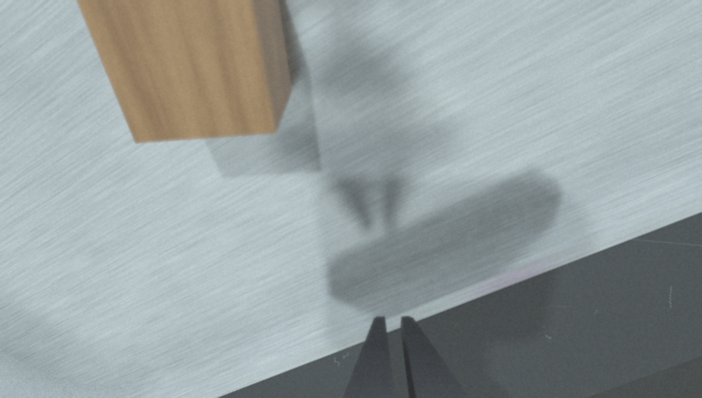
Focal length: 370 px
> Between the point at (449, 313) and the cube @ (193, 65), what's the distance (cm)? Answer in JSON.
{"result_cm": 11.3}
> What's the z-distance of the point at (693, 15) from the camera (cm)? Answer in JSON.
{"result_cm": 7.9}
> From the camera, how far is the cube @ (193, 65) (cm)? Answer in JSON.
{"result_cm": 5.8}
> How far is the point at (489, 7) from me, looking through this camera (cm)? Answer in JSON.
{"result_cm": 7.7}
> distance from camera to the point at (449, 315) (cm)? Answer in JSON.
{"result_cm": 13.3}
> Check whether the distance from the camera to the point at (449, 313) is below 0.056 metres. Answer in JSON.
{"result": false}
